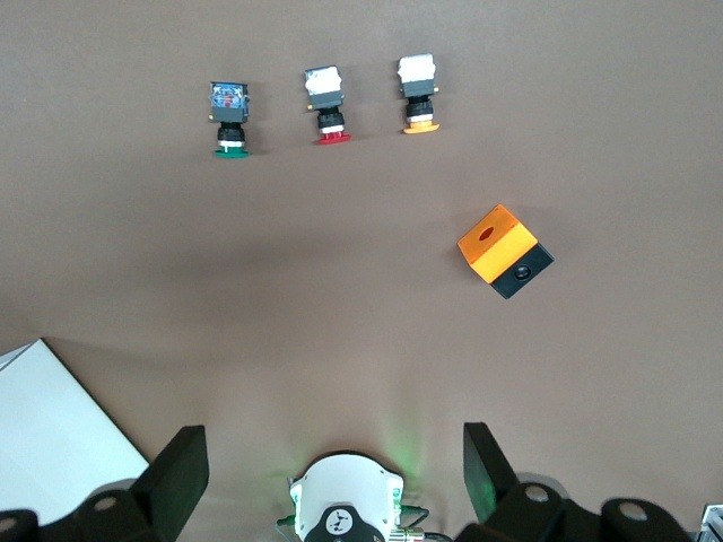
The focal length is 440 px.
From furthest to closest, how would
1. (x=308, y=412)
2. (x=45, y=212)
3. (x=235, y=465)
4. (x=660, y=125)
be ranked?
(x=235, y=465) > (x=308, y=412) > (x=45, y=212) > (x=660, y=125)

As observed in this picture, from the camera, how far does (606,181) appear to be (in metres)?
0.522

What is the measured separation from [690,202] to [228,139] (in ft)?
1.823

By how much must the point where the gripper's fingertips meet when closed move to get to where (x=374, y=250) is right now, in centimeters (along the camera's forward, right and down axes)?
(39.3, 2.4, -8.9)

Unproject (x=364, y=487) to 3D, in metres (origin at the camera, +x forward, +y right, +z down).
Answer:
(0.668, 0.000, 0.329)

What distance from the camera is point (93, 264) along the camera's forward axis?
0.561m

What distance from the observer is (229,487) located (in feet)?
2.410

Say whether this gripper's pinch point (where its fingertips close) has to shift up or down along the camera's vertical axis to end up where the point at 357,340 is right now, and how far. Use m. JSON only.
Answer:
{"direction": "down", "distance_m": 0.035}

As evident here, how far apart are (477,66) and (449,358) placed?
0.381m

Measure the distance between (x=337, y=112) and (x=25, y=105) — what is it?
0.347 m

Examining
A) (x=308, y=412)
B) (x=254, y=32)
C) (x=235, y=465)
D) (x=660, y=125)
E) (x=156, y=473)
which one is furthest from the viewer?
(x=235, y=465)

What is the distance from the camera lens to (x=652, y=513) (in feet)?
0.305

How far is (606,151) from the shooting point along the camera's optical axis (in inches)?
19.98

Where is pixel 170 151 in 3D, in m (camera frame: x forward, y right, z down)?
(0.503, -0.225, -0.140)

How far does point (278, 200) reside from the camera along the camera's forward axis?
0.528m

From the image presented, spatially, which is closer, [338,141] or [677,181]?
[338,141]

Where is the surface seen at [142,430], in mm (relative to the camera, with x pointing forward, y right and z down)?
(678, -346, 247)

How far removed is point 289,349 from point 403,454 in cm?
26.7

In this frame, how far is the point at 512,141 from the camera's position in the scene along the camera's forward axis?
0.502 meters

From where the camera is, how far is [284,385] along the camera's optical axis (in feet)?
2.118

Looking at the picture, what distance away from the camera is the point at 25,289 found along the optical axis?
0.574 metres

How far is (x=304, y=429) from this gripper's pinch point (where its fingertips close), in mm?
556

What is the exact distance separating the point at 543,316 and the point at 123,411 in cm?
63.6

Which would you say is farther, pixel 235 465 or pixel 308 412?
pixel 235 465

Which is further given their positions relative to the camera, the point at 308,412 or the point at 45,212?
the point at 308,412

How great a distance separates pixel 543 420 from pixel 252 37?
0.661 m

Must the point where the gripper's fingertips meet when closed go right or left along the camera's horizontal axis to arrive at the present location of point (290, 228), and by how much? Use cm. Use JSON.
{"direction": "left", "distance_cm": 8.0}
